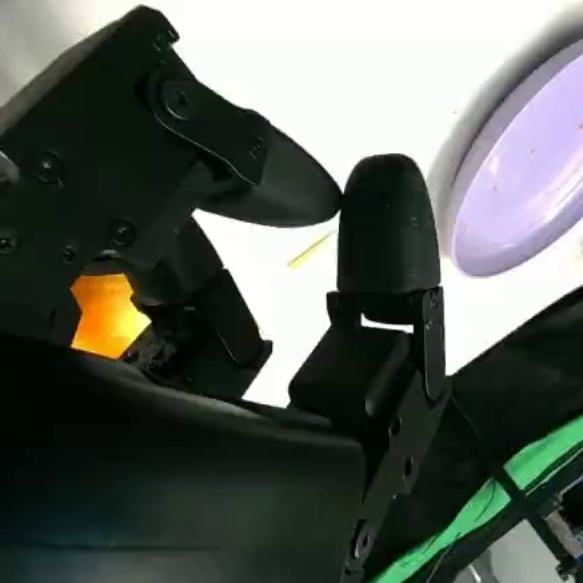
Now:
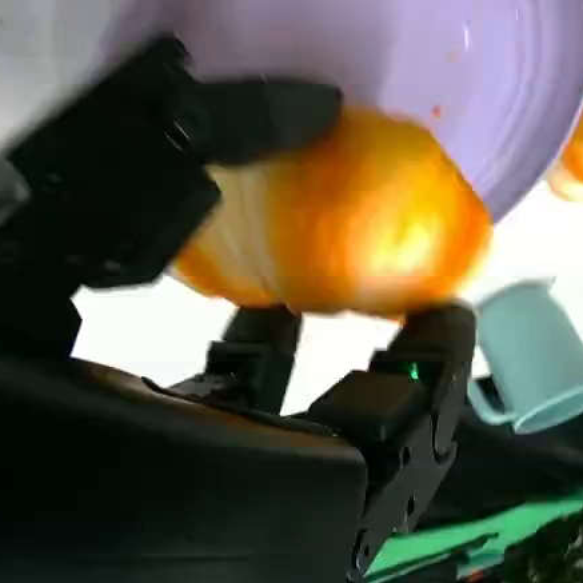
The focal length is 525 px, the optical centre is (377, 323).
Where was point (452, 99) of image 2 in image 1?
out of view
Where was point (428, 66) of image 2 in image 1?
[576, 107]
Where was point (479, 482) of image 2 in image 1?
out of view
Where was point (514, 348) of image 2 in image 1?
out of view
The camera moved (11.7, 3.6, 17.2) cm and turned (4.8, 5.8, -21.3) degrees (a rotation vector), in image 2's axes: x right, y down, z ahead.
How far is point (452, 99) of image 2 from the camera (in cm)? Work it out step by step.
Same point in image 1: out of view, so can't triangulate
Depth by eye ≈ 22.0 cm
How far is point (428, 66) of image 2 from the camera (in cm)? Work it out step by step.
Same point in image 1: (576, 107)
Lens distortion: small
Without the rotation = (576, 107) rotated by (-4.8, -5.8, 21.3) degrees = (567, 234)
Disparity in y = 234 − 66 = 168 px
Pixels from centre = 234 − 323 = -89 px
Depth = (focal length × move down − pixels from centre × move ahead) / disparity = (525 × 3.6 − (-89) × 17.2) / 168 = (1890 − (-1530.8)) / 168 = 3420.8 / 168 = 20.4 cm
